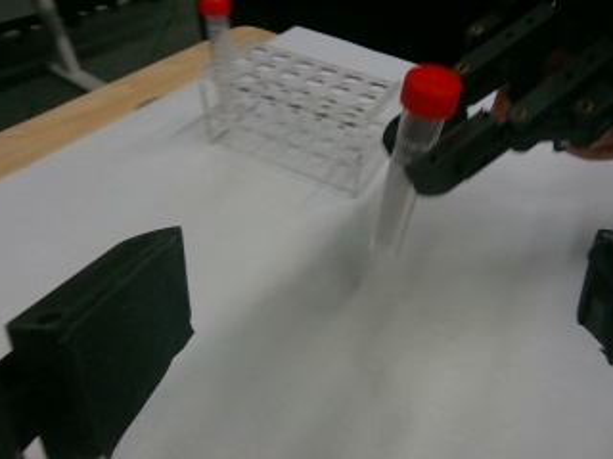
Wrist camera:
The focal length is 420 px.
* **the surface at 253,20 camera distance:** 58.9 inches
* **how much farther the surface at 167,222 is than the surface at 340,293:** 1.7 inches
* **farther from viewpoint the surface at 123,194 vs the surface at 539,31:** the surface at 123,194
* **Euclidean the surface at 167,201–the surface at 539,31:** 11.2 inches
